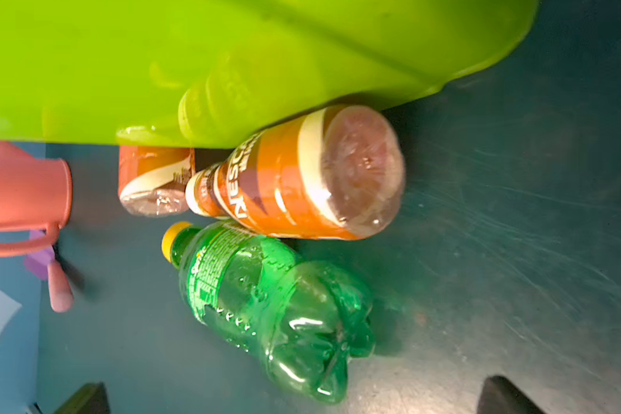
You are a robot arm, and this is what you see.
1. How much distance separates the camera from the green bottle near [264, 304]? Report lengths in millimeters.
It's about 192mm away.
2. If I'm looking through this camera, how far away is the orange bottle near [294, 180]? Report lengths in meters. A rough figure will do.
That's 0.17m.
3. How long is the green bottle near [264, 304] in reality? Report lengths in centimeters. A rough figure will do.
Somewhere around 12cm.
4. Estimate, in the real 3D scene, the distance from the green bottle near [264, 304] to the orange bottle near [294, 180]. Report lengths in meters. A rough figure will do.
Best guess: 0.06m.
